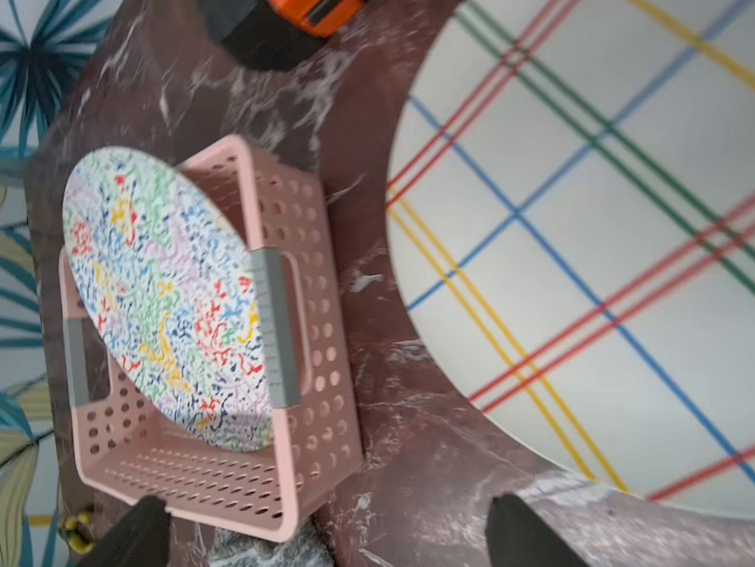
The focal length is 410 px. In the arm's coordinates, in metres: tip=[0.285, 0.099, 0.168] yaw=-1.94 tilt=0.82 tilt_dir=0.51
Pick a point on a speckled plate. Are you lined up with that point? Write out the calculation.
Speckled plate: at (160, 261)
Where the gripper would land if lowered vertically: (515, 393)
Offset right in the image ≈ -0.245 m
Offset up in the image ≈ 0.069 m
Image right, in the arm's axes = (cos(yaw), sin(yaw)) = (cos(-1.94), sin(-1.94)) = (-0.361, -0.933)
Image up, in the arm's axes = (-sin(yaw), cos(yaw)) = (0.933, -0.361)
Move = offset right · image right + offset up · image up = -0.245 · (-0.361, -0.933) + 0.069 · (0.933, -0.361) = (0.153, 0.204) m
Target = tip + move = (0.285, 0.099) + (0.153, 0.204) = (0.438, 0.303) m
Length of the move = √(0.153² + 0.204²) = 0.255 m
Lined up (within 0.02 m)? 0.255 ≥ 0.02, so no
